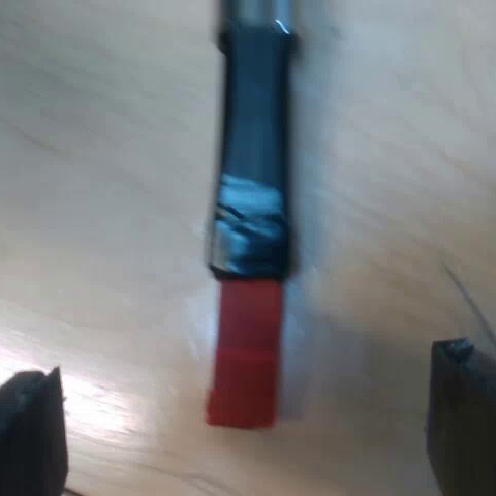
> the dark handle at 253,155 how wide
Give it in inches. Return JSON.
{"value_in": 0.8}
> Before I go further, how long is the dark handle at 253,155, in inches? Return JSON.
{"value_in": 2.8}
> So how far away from us is the dark handle at 253,155 in this picture, in inches? Return JSON.
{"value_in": 7.2}
